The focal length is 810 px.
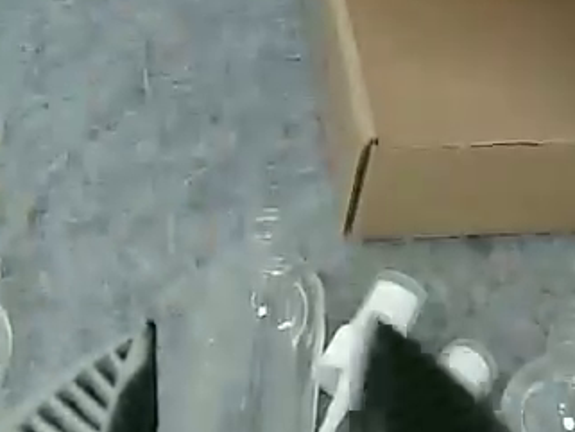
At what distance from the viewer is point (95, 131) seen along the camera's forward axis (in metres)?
0.37

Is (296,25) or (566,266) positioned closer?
(566,266)

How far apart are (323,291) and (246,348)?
0.04 metres

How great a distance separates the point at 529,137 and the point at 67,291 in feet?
0.73

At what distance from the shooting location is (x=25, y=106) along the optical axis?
383 millimetres

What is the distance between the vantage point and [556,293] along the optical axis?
0.32 metres

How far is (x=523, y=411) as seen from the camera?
284 millimetres

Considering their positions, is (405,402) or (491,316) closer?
(405,402)

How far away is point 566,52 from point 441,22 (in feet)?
0.21

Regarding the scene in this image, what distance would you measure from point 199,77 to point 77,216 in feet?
0.33

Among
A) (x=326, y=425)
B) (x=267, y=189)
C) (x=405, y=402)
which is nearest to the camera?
(x=405, y=402)

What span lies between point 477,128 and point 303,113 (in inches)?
3.25

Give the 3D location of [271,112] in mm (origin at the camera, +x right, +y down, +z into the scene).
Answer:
(-8, -50, 386)

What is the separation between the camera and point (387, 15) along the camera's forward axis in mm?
433

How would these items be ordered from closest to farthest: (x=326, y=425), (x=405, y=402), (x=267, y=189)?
(x=405, y=402), (x=326, y=425), (x=267, y=189)

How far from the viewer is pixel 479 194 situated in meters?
0.32

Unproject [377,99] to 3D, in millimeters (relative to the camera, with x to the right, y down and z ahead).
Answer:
(44, -57, 398)

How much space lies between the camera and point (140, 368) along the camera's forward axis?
114mm

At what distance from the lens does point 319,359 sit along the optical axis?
0.29m

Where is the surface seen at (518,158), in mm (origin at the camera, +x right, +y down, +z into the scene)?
(85, -21, 303)

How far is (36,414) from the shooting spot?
100 mm

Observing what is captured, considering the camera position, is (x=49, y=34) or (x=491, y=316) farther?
(x=49, y=34)

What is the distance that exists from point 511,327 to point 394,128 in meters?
0.12
